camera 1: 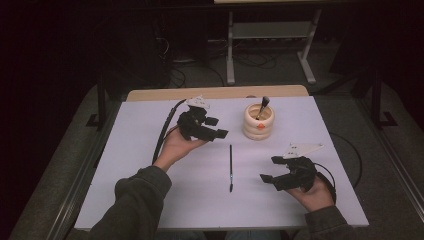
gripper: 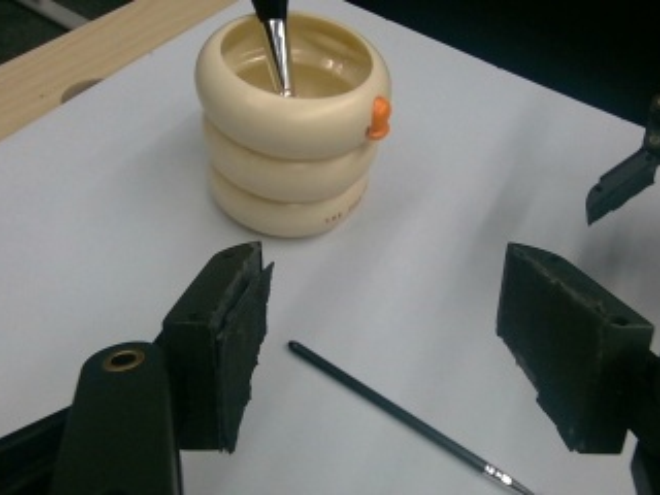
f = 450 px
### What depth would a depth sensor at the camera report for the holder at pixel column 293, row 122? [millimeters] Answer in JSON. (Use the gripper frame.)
{"estimate_mm": 205}

